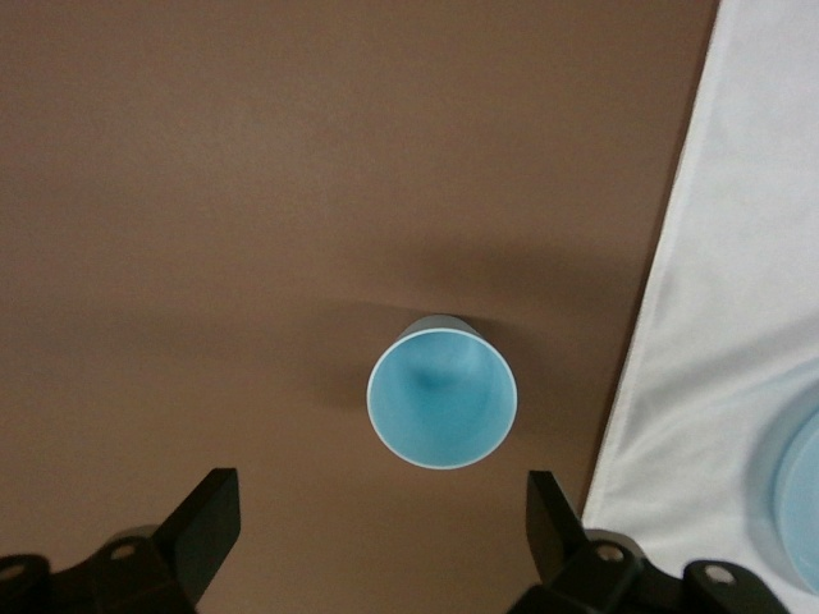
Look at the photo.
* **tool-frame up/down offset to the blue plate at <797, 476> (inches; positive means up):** -2.6
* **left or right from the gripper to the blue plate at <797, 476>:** right
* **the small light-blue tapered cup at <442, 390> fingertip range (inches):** 6.7
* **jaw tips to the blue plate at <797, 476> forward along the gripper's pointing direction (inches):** 6.6
